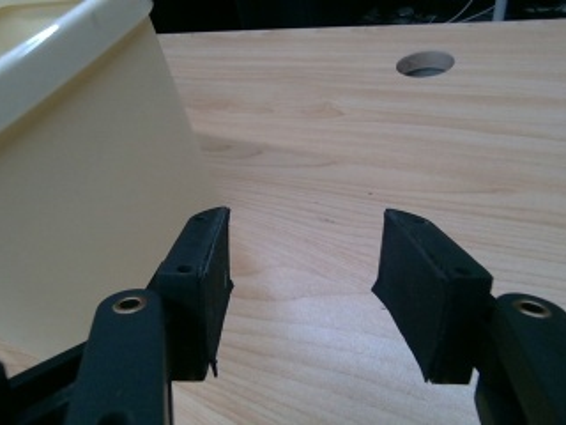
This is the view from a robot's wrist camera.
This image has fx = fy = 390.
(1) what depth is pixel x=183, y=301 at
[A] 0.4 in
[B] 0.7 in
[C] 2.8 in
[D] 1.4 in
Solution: [C]
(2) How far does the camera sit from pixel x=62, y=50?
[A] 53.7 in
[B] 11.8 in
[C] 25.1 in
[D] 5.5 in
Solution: [D]
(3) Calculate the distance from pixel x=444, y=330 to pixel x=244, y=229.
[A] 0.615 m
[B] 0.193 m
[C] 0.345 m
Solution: [B]
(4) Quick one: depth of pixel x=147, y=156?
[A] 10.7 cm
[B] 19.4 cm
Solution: [B]
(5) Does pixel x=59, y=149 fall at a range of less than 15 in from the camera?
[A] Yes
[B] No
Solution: [A]
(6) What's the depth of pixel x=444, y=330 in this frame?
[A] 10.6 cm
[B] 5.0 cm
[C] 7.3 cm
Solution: [C]
